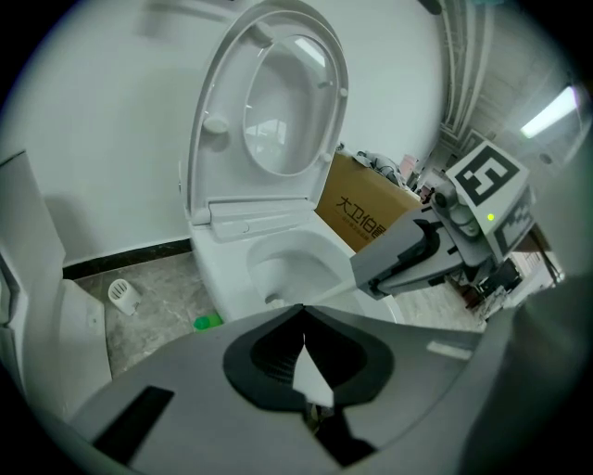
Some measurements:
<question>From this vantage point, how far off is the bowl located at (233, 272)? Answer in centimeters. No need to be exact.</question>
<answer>~21 centimeters.</answer>
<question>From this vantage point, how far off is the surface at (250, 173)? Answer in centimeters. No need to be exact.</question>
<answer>~27 centimeters.</answer>
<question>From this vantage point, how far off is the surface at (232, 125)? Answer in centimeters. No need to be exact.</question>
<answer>~19 centimeters.</answer>
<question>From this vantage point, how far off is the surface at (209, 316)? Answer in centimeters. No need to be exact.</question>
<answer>~31 centimeters.</answer>
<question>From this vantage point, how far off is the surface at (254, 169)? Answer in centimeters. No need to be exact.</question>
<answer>~26 centimeters.</answer>
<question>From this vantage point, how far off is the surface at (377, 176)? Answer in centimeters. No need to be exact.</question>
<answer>~60 centimeters.</answer>
